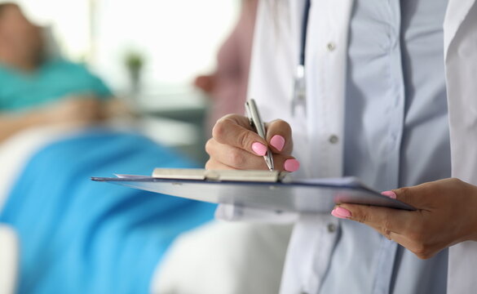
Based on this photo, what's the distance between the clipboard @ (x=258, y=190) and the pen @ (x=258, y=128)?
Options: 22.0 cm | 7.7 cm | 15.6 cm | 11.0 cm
11.0 cm
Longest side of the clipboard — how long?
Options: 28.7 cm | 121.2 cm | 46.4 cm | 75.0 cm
28.7 cm
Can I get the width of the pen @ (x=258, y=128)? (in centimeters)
1.0 cm
